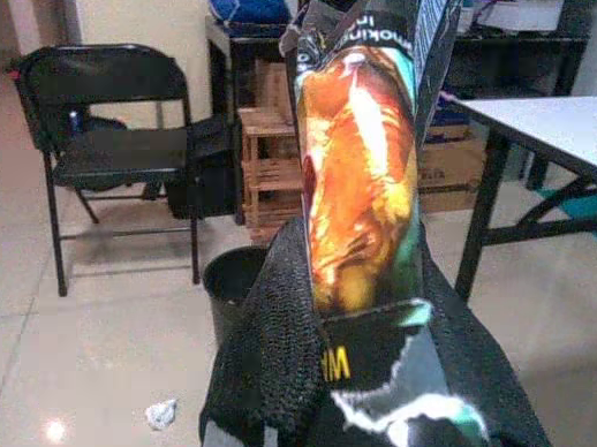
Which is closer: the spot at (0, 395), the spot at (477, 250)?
The spot at (477, 250)
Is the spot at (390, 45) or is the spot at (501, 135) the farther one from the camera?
The spot at (501, 135)
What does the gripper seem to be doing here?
Holding a torn, printed packet
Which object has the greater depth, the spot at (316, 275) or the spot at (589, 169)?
The spot at (589, 169)
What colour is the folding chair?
Black
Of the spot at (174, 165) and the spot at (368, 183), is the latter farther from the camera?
No
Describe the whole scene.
A torn packet with a glossy orange and brown picture is held up close to the camera, with black textured material around it. Behind it is a room with a pale tiled floor, a black folding chair, a dark bin, a wooden rack and a white-topped table. A small crumpled white scrap lies on the floor.
